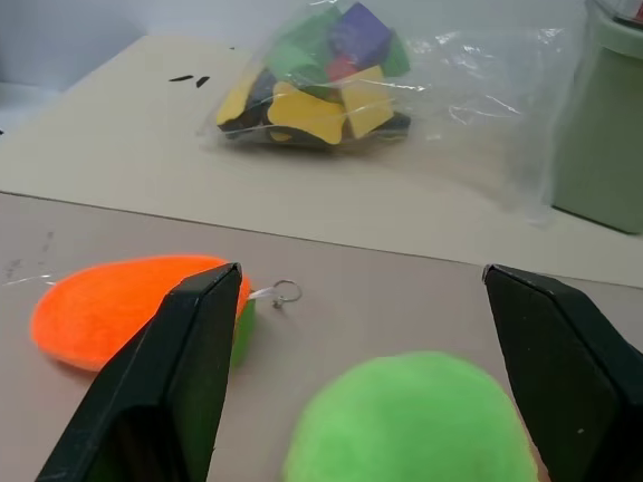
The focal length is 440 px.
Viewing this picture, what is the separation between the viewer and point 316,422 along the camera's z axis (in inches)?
6.18

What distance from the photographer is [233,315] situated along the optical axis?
99 millimetres

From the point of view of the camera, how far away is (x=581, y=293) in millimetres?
78

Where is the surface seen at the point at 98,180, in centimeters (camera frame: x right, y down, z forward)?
(-16.6, -4.5, 33.0)

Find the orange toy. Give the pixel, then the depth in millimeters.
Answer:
(112,307), 187 millimeters

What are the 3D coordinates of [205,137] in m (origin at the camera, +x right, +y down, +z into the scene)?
(-0.104, -0.094, 0.403)

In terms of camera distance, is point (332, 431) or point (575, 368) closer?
point (575, 368)

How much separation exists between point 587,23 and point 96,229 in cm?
42.6

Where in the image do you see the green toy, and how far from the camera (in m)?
(413,433), 0.148 m

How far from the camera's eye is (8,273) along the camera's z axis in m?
0.247

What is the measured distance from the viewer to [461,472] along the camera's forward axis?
0.145 m

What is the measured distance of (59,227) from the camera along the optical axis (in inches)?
11.21

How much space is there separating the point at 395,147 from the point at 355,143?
4.0 cm

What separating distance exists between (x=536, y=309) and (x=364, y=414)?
9.0 centimetres

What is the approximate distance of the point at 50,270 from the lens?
0.254 meters

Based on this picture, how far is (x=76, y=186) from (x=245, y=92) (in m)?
0.149

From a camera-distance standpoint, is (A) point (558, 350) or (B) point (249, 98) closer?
(A) point (558, 350)

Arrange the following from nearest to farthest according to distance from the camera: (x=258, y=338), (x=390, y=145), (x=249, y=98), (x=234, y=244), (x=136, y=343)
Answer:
1. (x=136, y=343)
2. (x=258, y=338)
3. (x=234, y=244)
4. (x=249, y=98)
5. (x=390, y=145)

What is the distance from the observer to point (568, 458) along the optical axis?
0.069m
